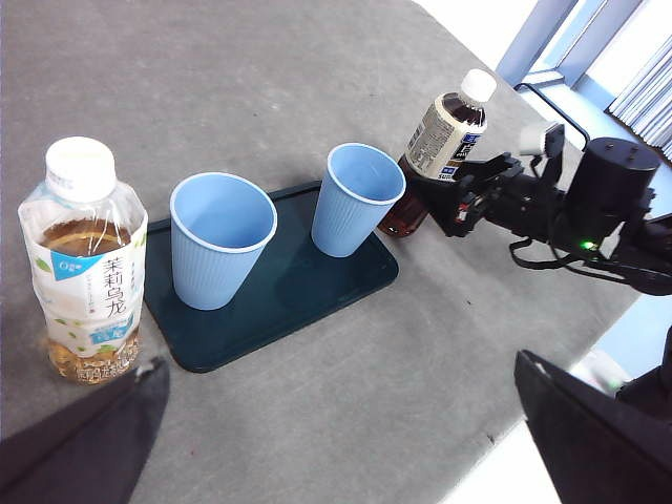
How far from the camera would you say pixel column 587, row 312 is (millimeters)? approx. 660 millimeters
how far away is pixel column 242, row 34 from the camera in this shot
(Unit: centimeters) approx. 78.0 centimeters
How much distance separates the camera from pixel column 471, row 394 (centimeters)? approx. 50.9 centimeters
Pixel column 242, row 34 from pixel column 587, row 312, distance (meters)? approx. 0.676 meters
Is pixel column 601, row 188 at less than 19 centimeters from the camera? no
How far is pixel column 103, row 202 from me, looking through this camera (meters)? approx. 0.262 meters
